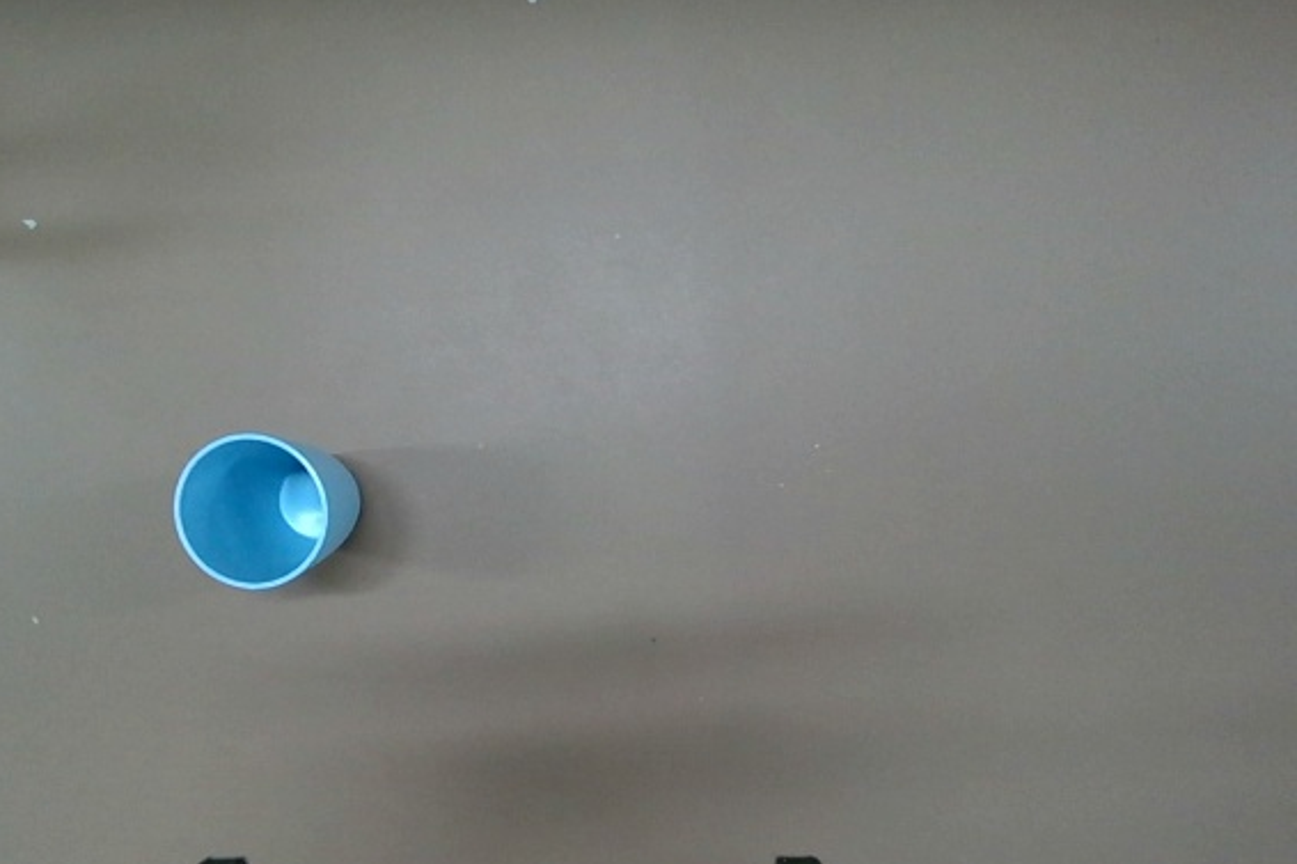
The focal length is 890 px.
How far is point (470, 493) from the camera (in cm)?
54.2
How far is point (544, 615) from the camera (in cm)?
54.9
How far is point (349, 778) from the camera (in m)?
0.567
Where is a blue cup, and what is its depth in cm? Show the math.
Location: (266, 507)
Edge pixels: (175, 511), (358, 511)
Span in pixels = 358 − 175 = 183 px
True span ≈ 9.9 cm
Depth = focal length × true span ÷ span in pixels = 890 × 9.9 ÷ 183 = 48.1 cm
